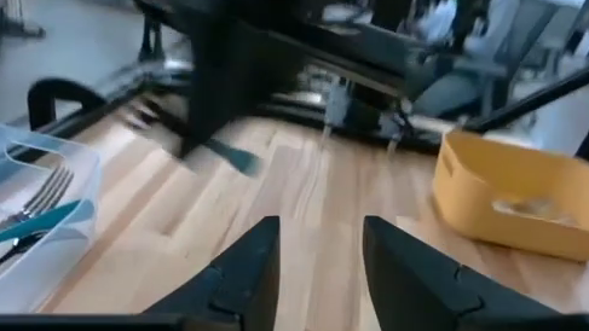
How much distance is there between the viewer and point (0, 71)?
270.9 cm

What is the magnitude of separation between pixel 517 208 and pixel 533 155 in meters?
0.076

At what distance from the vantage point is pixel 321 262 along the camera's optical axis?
37.3cm

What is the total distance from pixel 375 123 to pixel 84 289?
19.65 inches

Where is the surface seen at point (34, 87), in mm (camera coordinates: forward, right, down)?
(517, -349, -105)

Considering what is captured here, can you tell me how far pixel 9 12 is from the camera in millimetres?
3862

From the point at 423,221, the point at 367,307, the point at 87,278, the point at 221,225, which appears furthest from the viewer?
the point at 423,221

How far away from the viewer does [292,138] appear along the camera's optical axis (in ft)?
1.984

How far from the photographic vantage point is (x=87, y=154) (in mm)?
318

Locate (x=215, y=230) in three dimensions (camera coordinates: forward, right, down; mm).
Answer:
(385, -78, 64)

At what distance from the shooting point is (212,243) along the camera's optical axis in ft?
1.207

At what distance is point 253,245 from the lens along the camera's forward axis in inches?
3.27

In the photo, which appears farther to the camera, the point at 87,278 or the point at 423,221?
the point at 423,221

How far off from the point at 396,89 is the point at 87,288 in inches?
10.58

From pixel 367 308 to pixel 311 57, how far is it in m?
0.232

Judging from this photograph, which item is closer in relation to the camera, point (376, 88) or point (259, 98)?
point (376, 88)

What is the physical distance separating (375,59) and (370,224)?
0.097 m

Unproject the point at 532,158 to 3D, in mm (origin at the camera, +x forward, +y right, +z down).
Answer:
(537, 327, -9)

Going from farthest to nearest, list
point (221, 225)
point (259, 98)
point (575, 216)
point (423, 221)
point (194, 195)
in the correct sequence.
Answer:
1. point (575, 216)
2. point (423, 221)
3. point (194, 195)
4. point (221, 225)
5. point (259, 98)

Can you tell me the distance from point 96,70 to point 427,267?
136.91 inches

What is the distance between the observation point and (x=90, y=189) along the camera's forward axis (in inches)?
12.53

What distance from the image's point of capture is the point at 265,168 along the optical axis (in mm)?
510

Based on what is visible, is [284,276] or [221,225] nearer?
[284,276]
